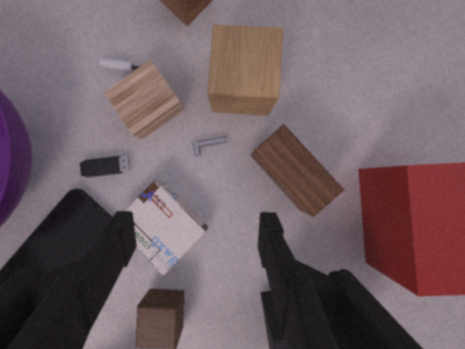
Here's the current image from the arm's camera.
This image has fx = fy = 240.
Query: In the tool frame, what is the left/right and up/down move toward the cube at (x=160, y=319)?
[A] right: 1.5 inches, down: 4.6 inches
[B] left: 1.5 inches, up: 4.6 inches
[C] left: 1.5 inches, down: 4.6 inches
[D] right: 1.5 inches, up: 4.6 inches
Result: C
Query: From fingertips to the box at (x=164, y=225), what's the distance?
[A] 1.5 inches
[B] 4.1 inches
[C] 2.5 inches
[D] 0.9 inches
Result: B
Query: Which vertical way does the arm shift, in its camera's picture, to aim straight at the block at (x=144, y=100)?
[A] up
[B] down
Result: A
Query: By how much, and which way, is the block at (x=426, y=227) off to the side of the gripper?
[A] right: 6.1 inches
[B] left: 6.1 inches
Result: A
Query: Need the left-right offset of the block at (x=296, y=172) wrt the fingertips.
[A] right: 3.0 inches
[B] left: 3.0 inches
Result: A
Query: Is the tool tip left of the block at (x=245, y=69)?
[A] No
[B] Yes
Result: B
